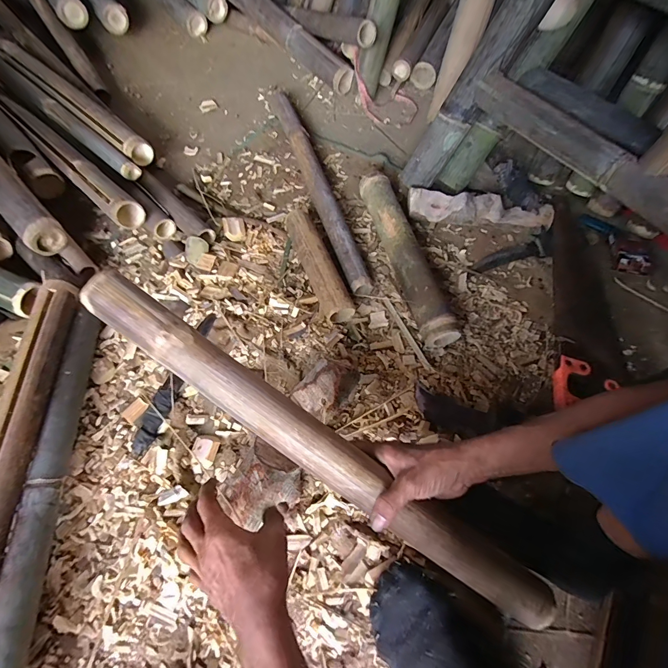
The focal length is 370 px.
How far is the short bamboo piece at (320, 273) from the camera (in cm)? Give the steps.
Edges: (293, 210), (343, 323)
Physical size: about 24.7 cm
Size in pixels = sqrt((343 - 293)^2 + (323 - 210)^2) = 124 px
Depth = focal length * physical size / size in pixels = 370 * 24.7 / 124 = 73.7 cm
